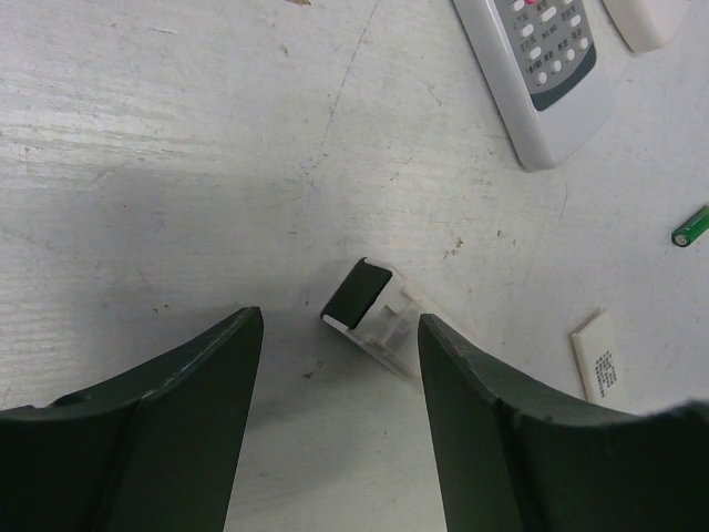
To centre the green battery seen at <691, 226> by extending the frame, which side should I extend, left or right? -> Right
Which way should the gripper drift, right or left, to steer clear of the loose white battery cover seen at <598, 355>? -> Left
Taking x to grow rightward, would the offset dx = x_centre - x_object for the green battery seen at <691, 226> be negative or positive? -> Negative
